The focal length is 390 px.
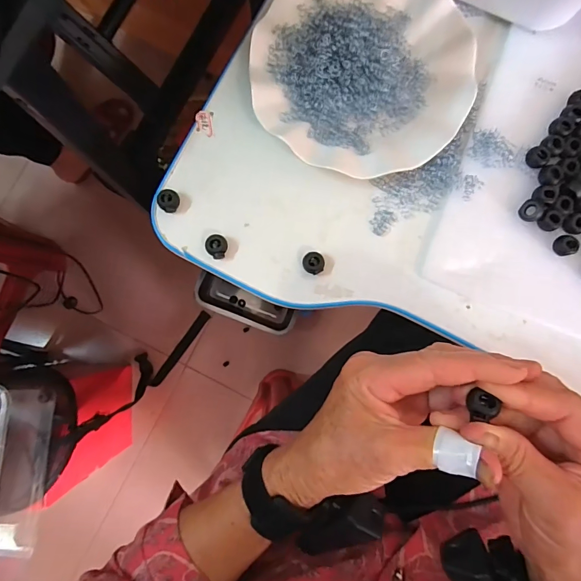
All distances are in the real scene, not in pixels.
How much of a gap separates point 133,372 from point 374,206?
793 millimetres

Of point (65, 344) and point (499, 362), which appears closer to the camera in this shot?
point (499, 362)

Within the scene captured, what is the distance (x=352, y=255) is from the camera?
32.9 cm

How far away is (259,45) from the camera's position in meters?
0.322

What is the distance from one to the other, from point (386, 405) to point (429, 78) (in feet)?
0.922

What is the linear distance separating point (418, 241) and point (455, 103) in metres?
0.118

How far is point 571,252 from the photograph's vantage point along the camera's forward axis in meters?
0.314

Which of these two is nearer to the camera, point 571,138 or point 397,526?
point 571,138

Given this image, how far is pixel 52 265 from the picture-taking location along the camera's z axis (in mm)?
900

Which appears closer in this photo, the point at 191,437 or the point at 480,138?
the point at 480,138

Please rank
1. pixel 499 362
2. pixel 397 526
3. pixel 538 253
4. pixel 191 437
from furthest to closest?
pixel 191 437, pixel 397 526, pixel 538 253, pixel 499 362

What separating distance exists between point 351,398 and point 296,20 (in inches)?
12.26

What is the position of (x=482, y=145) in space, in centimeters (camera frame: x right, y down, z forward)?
(16.1, -12.1, 32.5)

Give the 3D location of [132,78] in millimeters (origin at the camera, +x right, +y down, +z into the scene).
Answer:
(-176, -236, 434)

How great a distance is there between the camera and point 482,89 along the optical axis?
1.139 feet

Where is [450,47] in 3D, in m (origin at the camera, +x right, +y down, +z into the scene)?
(0.138, -0.209, 0.334)

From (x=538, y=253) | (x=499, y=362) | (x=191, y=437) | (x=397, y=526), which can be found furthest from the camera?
(x=191, y=437)

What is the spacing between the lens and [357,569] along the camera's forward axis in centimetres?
29.8

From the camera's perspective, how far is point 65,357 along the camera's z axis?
38.15 inches

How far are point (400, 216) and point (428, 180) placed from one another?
0.126ft

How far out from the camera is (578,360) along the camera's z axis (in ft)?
1.076

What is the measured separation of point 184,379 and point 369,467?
80.0 centimetres

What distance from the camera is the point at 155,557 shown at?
283mm
